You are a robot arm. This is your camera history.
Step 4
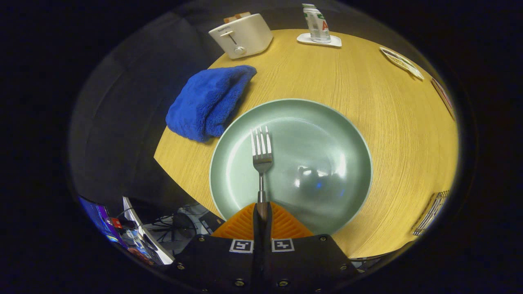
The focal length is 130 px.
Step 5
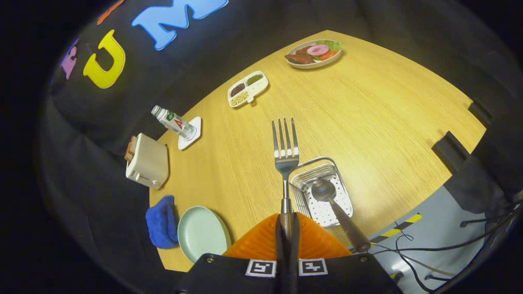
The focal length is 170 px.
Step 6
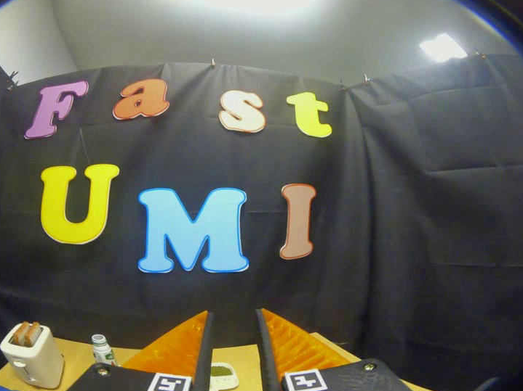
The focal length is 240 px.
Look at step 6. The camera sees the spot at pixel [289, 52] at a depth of 1033 millimeters.
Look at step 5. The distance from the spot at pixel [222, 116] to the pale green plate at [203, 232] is 433 millimeters.
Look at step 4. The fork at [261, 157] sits 171 millimeters from the camera.
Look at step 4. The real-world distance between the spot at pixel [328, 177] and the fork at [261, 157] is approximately 88 millimeters.
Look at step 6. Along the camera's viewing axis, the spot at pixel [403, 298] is 677 millimeters out.
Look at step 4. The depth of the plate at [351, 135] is 131 millimeters.
